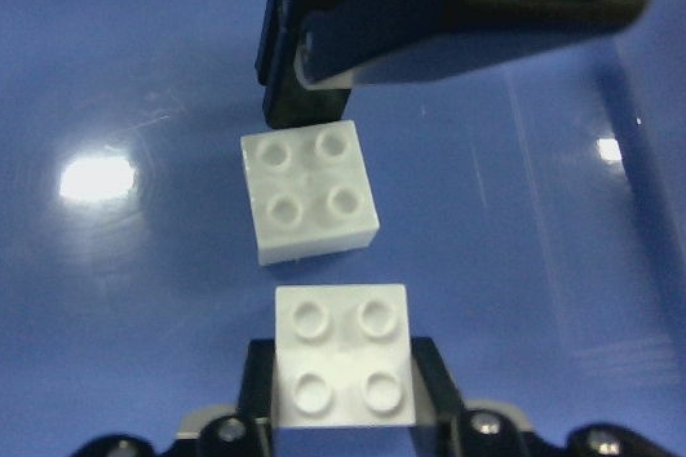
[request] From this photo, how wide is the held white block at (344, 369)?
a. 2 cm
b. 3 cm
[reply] b. 3 cm
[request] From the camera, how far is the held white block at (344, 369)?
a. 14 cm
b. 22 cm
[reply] a. 14 cm
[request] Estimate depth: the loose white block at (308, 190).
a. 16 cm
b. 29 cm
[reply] a. 16 cm
